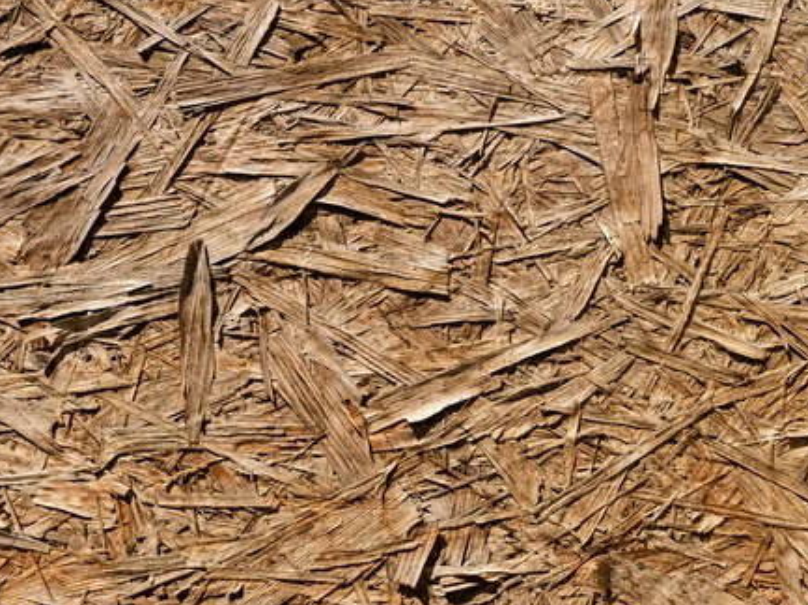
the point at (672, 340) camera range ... 45.7 centimetres
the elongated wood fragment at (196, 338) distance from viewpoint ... 45.3 centimetres
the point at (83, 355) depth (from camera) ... 45.4 centimetres
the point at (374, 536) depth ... 45.9 centimetres
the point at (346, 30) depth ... 45.2 centimetres
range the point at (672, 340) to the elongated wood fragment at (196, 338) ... 11.7 centimetres
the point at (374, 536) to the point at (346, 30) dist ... 12.5 centimetres
